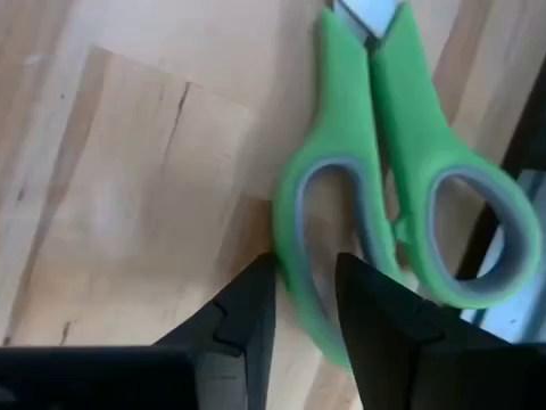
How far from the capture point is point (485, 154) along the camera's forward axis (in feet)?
0.38

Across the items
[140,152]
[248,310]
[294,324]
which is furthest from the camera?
[294,324]

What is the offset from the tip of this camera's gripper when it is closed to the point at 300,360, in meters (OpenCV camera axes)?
(-0.002, 0.030, 0.007)

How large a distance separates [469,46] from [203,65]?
7.8 cm

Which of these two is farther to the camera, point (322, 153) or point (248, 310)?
point (322, 153)

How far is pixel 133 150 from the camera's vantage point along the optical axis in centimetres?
9.2

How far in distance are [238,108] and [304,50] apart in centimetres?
2.3

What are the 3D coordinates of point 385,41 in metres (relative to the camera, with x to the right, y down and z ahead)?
(0.029, -0.043, 0.097)

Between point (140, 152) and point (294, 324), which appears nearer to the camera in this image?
point (140, 152)

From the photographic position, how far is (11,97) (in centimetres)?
8.4

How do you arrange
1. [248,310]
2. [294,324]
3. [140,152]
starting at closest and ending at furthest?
[248,310] < [140,152] < [294,324]

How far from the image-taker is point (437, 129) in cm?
10.0

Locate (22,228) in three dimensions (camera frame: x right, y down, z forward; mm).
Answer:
(-61, 6, 90)

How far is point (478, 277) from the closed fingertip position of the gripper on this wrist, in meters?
0.06

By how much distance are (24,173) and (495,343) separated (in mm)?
104

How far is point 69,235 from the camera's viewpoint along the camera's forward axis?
0.09m

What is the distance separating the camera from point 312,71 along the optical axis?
99 millimetres

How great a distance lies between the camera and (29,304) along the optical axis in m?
0.09

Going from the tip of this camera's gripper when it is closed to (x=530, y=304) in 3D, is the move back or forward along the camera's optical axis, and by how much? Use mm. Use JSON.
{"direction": "forward", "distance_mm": 21}

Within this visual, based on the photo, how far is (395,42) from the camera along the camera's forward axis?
9.7 cm

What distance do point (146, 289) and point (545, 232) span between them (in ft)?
0.43

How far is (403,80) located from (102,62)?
0.247 feet

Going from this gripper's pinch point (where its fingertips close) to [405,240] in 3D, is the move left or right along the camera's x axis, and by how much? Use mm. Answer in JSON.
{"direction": "right", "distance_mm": 26}

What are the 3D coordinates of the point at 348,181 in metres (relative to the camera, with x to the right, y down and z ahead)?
(0.021, -0.007, 0.104)

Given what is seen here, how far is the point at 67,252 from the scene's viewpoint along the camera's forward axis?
0.306ft

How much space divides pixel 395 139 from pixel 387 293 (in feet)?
0.14

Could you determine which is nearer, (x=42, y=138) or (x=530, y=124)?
(x=42, y=138)
